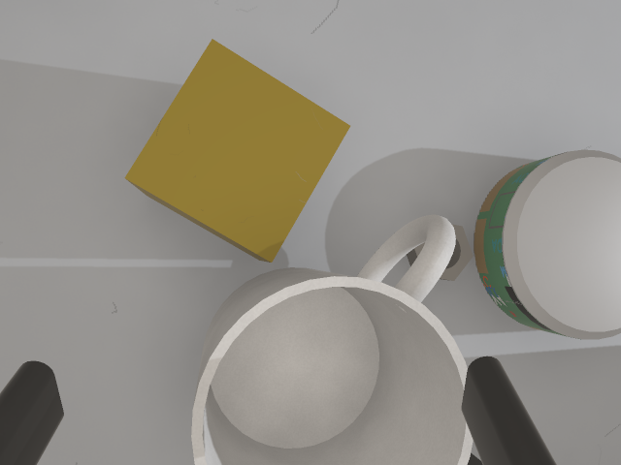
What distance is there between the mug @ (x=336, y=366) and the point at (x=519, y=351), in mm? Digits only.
94
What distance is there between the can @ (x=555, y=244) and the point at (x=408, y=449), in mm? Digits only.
109
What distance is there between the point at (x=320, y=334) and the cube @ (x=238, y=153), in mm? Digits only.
98
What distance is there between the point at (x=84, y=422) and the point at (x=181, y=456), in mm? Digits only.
44
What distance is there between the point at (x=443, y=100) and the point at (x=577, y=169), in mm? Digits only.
69
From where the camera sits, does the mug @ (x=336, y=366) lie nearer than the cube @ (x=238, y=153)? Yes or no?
no
